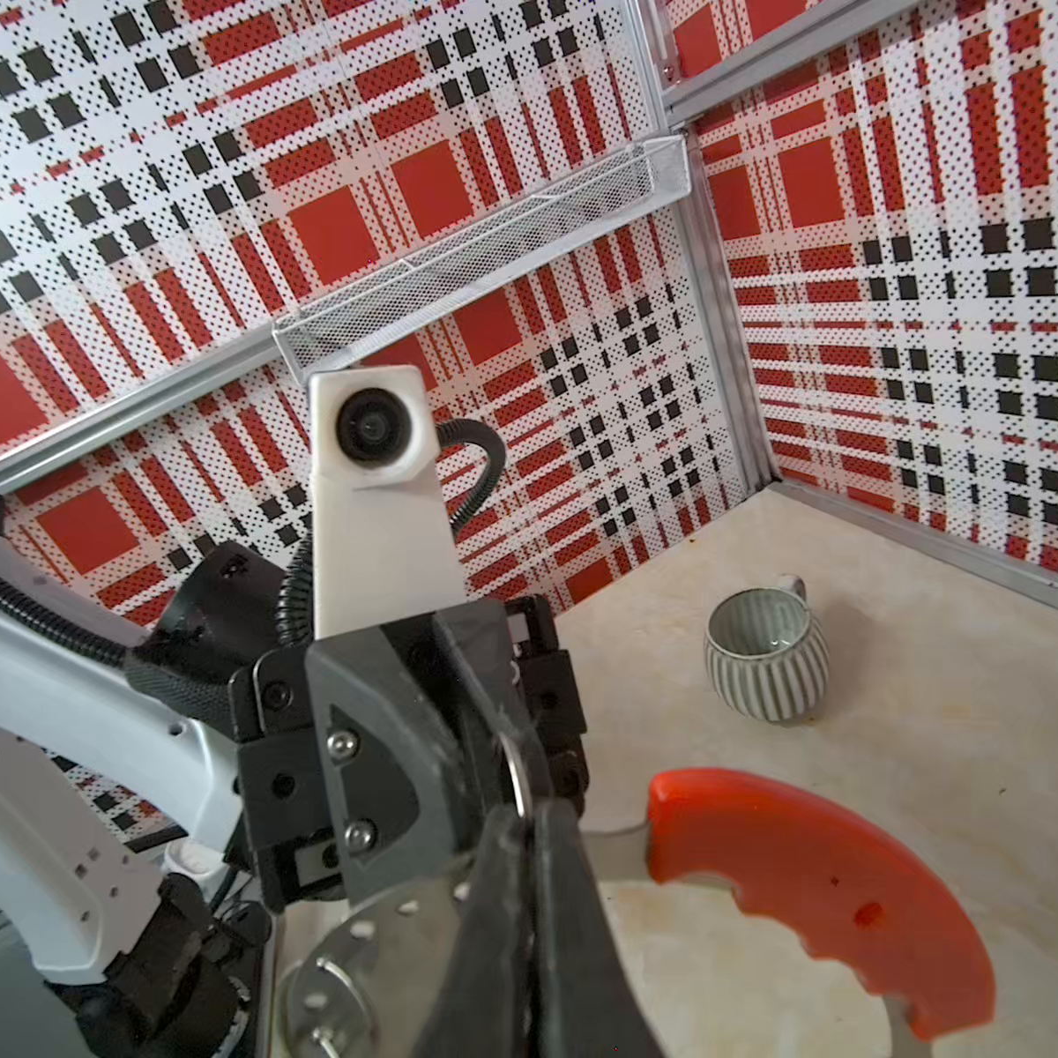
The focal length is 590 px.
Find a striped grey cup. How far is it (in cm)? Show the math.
Pixel: (769, 659)
Edge pixels: (709, 671), (824, 638)
Span in the image = √((824 - 709)² + (671 - 638)²) = 120 px
Physical span ≈ 9.5 cm
Distance = focal length · physical span / span in the image = 590 · 9.5 / 120 = 46.7 cm
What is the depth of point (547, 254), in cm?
62.5
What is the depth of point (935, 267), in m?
0.51
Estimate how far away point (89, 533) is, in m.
0.62
